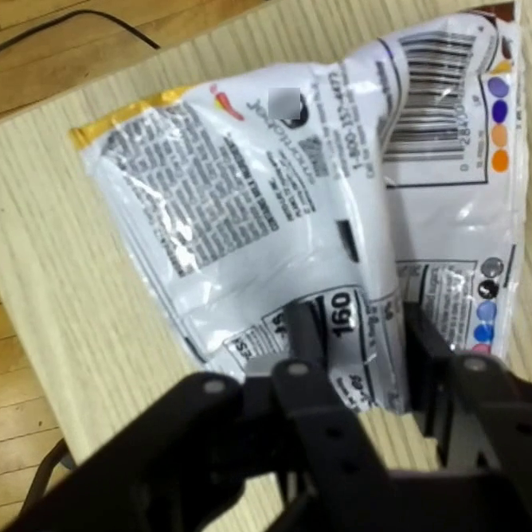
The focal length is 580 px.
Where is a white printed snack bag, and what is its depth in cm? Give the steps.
Position in the image: (228, 192)
Edges: (292, 62), (380, 408)
Span in the image = sqrt((380 - 292)^2 + (408 - 62)^2) = 357 px
Actual span: about 9.0 cm
Depth = focal length * actual span / span in the image = 580 * 9.0 / 357 = 14.6 cm
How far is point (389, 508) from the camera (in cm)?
7.7
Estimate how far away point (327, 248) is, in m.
0.146
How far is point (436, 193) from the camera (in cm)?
14.8
